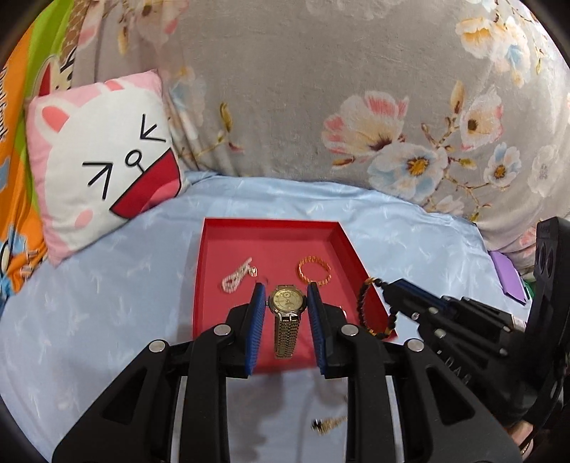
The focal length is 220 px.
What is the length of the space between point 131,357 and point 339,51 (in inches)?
23.08

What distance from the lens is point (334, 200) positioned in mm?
496

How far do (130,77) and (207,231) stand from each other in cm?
41.9

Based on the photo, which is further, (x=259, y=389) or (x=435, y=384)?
(x=259, y=389)

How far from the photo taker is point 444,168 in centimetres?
45.6

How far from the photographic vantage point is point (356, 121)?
0.414 metres

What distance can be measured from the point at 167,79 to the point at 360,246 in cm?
59.5

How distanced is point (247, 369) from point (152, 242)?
1.162 ft

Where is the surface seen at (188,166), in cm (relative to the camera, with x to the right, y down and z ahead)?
(-25.7, -17.4, 52.9)

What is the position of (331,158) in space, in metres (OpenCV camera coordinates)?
(0.111, -0.173, 0.495)

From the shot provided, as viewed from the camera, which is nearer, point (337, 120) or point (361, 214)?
point (337, 120)

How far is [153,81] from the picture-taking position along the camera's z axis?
0.360 metres

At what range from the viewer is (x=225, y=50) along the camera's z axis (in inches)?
12.36

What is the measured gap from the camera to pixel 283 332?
0.402 ft

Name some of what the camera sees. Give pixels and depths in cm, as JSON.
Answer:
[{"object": "gold watch", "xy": [286, 303], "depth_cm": 11.9}, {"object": "red tray", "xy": [270, 224], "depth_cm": 38.0}]

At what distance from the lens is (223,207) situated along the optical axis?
425 millimetres

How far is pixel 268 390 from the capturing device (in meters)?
0.202

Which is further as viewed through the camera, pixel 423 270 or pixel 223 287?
pixel 423 270
